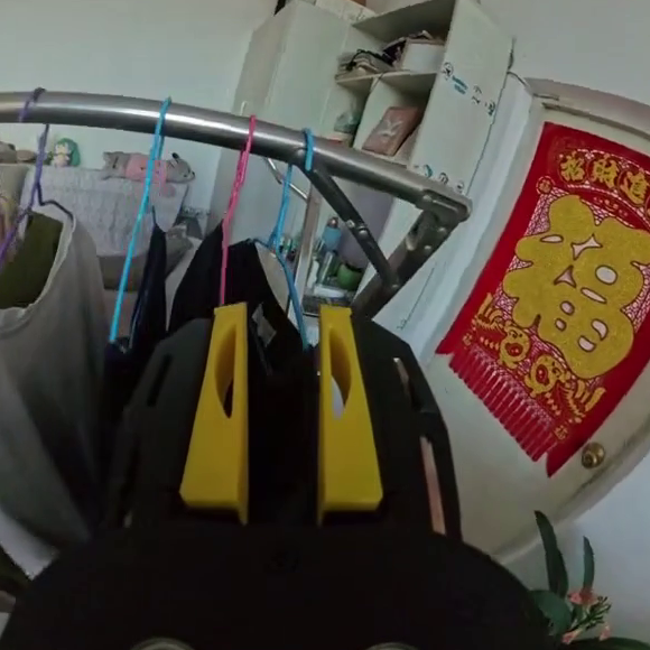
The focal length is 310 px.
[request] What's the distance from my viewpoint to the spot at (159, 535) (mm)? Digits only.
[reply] 44
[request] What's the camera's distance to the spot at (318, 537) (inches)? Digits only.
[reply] 2.0
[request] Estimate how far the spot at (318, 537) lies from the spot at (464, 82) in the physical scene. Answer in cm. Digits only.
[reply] 147.0
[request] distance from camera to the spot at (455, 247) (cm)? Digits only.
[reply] 129.2
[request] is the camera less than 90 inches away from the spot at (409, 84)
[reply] yes
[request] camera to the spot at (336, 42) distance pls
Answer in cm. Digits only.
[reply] 127.0
